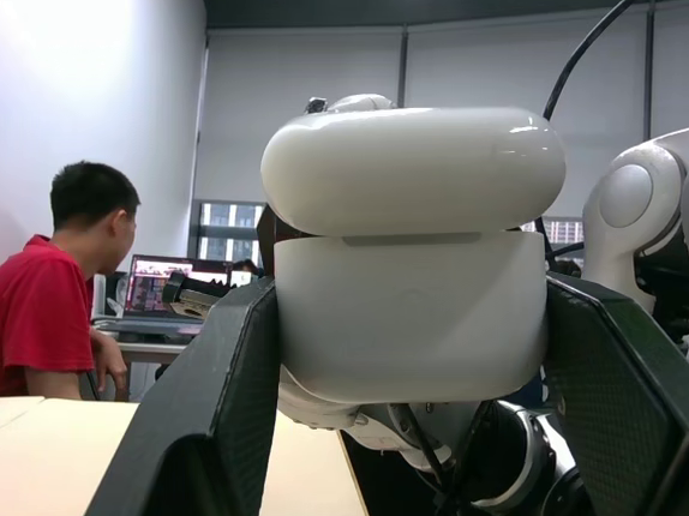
Depth to point (343, 155), please. Tell me briefly.
Looking through the camera, point (343, 155) is about 7.9 cm away.
What is the depth value of point (637, 268)? Tell me briefly.
The z-distance from the camera to point (637, 268) is 29.0 cm.
What's the straight distance from point (521, 202) over to point (435, 239)? Tell me briefly.
From point (521, 202) to point (435, 239) it is 1.6 cm.
Estimate depth: point (521, 202). Tell me briefly.
The estimated depth of point (521, 202) from the camera is 7.9 cm.
